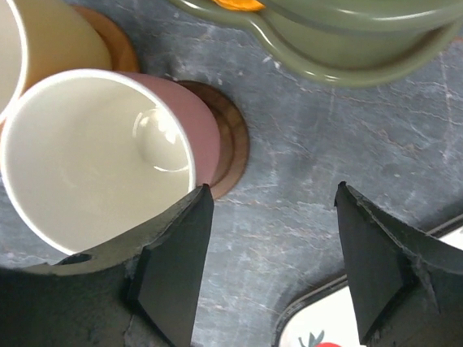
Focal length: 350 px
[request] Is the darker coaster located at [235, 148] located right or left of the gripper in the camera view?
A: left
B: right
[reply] A
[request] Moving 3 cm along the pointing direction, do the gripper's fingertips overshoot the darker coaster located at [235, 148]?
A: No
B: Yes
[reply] A
